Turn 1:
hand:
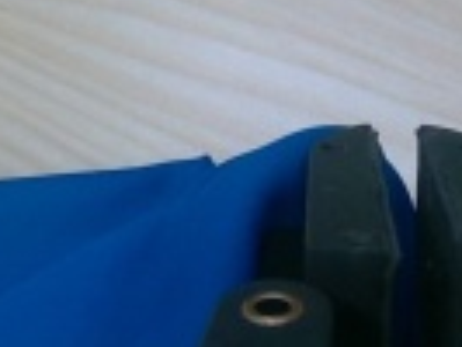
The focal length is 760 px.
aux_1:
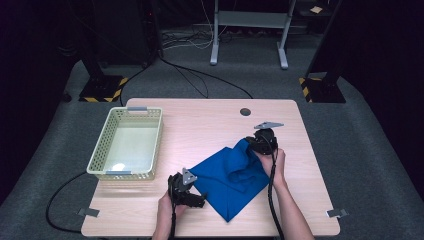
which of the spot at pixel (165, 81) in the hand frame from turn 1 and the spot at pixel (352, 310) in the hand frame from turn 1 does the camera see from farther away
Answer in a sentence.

The spot at pixel (165, 81) in the hand frame from turn 1 is the more distant one.

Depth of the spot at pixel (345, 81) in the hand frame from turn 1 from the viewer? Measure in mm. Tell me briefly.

I'd estimate 215 millimeters.

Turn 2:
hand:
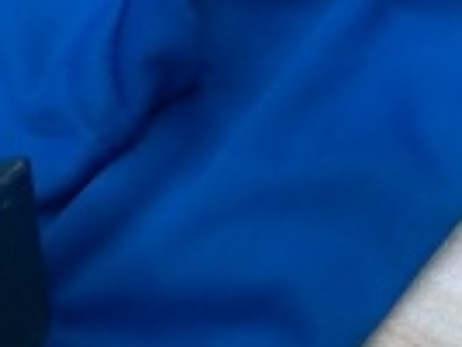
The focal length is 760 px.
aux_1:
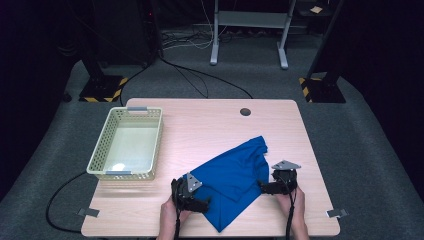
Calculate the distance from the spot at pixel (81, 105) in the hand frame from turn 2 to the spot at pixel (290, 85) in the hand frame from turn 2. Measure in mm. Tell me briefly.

I'd say 26 millimeters.

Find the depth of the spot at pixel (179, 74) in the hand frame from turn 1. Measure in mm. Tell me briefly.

229 millimeters, roughly.

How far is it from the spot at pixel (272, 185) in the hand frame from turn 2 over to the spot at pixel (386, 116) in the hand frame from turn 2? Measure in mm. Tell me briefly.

Roughly 18 millimeters.

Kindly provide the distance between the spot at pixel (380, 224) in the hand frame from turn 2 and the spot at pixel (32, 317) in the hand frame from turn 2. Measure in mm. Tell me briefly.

Roughly 40 millimeters.

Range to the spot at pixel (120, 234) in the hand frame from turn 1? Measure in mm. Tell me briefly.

Depth: 196 millimeters.

